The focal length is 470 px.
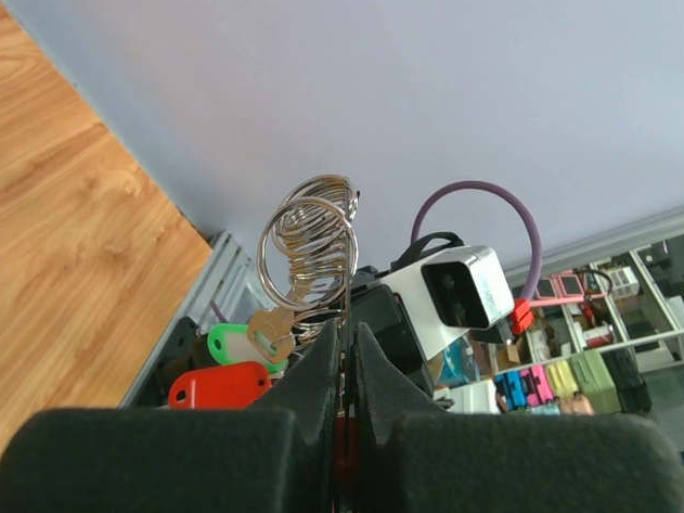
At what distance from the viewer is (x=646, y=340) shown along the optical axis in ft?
12.429

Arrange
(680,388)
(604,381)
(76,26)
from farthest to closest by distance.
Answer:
(680,388)
(604,381)
(76,26)

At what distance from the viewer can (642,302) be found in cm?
408.1

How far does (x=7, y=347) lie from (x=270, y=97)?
463 millimetres

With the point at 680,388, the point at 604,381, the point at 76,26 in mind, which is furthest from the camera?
the point at 680,388

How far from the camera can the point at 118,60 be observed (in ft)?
2.271

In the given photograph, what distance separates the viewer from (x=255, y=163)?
77.4 centimetres

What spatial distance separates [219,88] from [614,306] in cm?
432.1

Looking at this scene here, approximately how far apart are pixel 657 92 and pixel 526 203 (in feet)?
0.753

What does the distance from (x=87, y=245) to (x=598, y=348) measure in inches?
161.76

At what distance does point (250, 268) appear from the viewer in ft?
2.932

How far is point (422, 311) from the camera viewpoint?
30.8cm

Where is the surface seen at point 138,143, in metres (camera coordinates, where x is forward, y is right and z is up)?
(0.759, -0.329, 0.182)

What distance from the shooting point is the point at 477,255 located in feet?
0.875

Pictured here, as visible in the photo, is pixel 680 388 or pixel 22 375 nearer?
pixel 22 375

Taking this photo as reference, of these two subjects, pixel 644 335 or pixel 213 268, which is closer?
pixel 213 268

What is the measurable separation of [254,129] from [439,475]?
75.1cm

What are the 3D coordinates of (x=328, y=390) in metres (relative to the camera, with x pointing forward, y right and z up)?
(0.084, -0.002, -0.024)

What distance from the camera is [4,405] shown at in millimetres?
455

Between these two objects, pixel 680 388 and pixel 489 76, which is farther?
pixel 680 388

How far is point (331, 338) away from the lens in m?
0.116

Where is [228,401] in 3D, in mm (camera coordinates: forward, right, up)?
(252, -61, -78)

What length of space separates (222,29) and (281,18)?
0.281 feet
